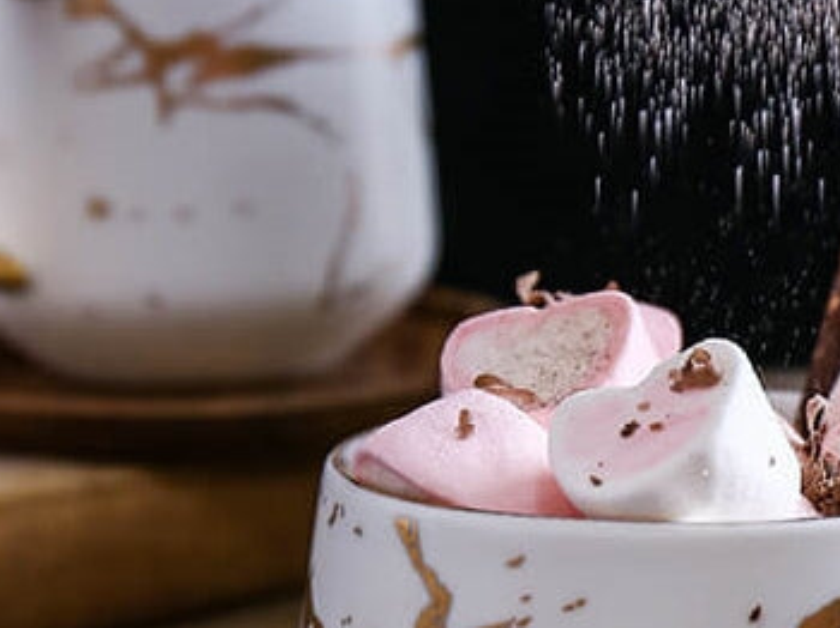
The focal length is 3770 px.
* **d(the white ceramic cup seen at (x=157, y=113), the pink marshmallow seen at (x=680, y=444)):** 26.0 cm
* **length (the pink marshmallow seen at (x=680, y=444)):** 3.3 cm
* **camera-to-white ceramic cup seen at (x=157, y=113) distance:** 74.9 cm
